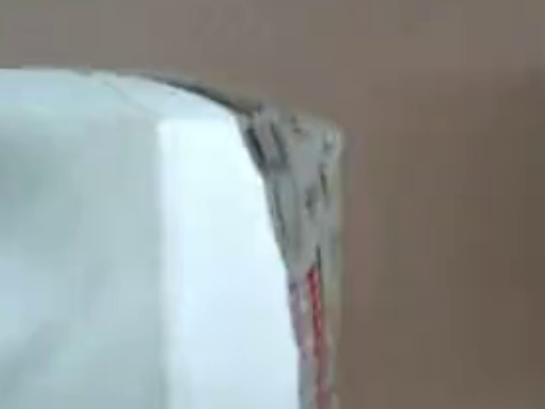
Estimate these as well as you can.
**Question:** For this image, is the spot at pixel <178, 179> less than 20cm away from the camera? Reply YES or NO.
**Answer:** YES.

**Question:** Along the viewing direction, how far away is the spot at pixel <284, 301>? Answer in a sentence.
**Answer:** Its depth is about 16.3cm.

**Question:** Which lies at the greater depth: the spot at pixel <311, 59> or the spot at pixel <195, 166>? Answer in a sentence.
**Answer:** That would be the spot at pixel <311, 59>.

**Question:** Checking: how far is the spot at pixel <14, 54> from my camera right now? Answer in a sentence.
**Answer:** I'd estimate 30.6cm.

